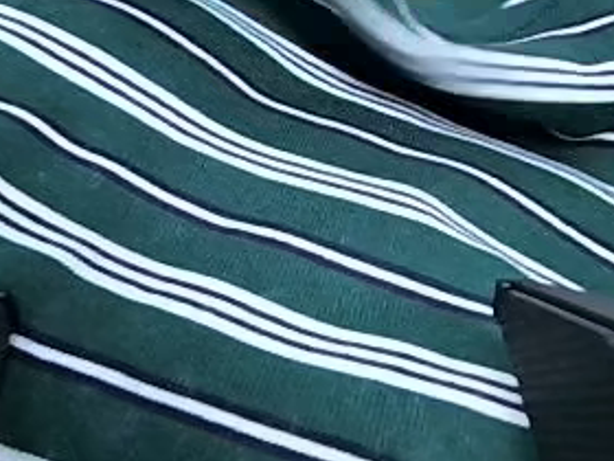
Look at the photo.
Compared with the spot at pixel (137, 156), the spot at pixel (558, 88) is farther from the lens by 0.04 metres.
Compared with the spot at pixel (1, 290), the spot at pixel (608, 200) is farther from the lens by 0.05 metres.
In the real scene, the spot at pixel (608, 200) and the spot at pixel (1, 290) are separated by 0.12 metres, point to point.
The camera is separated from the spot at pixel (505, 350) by 0.11 metres.
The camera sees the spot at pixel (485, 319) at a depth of 0.11 metres.
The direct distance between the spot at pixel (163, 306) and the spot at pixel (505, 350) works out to 0.05 metres.
